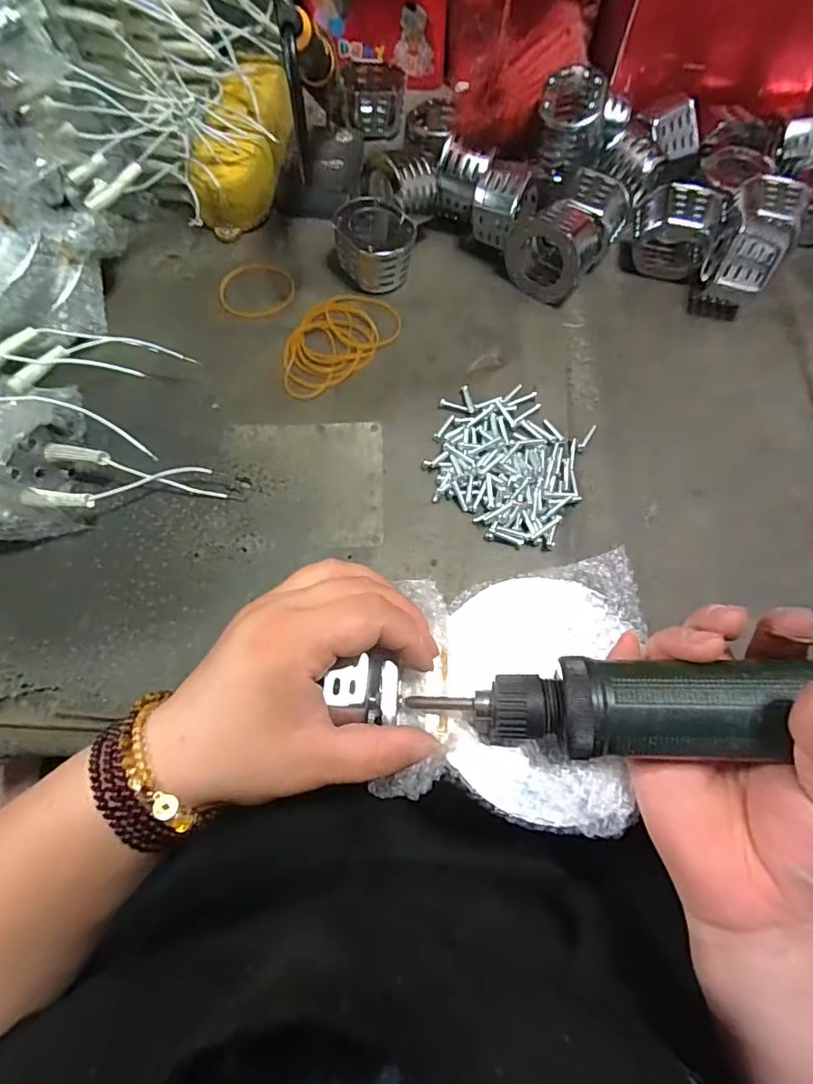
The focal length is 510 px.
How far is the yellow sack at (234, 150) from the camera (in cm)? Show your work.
Edges: (269, 60), (216, 238)
Actual size ≈ 14.6 cm
Size in pixels = √((269 − 216)² + (238 − 60)²) = 186 px
Distance from the camera = focal length × actual size ÷ size in pixels = 510 × 14.6 ÷ 186 = 40.0 cm
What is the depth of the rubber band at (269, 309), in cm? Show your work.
Edges: (217, 291), (296, 291)
Actual size ≈ 5.8 cm
Size in pixels = 296 − 217 = 79 px
Distance from the camera = focal length × actual size ÷ size in pixels = 510 × 5.8 ÷ 79 = 37.4 cm
